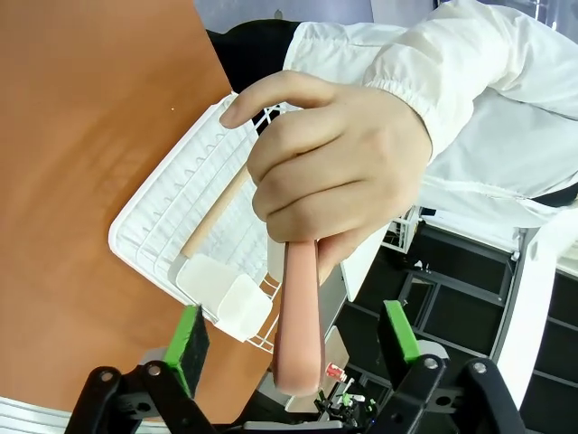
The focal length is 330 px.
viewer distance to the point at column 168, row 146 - 44.1 cm
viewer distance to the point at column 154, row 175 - 42.4 cm
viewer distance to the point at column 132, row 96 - 36.2 cm
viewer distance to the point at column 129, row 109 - 36.5 cm
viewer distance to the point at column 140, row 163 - 40.9 cm
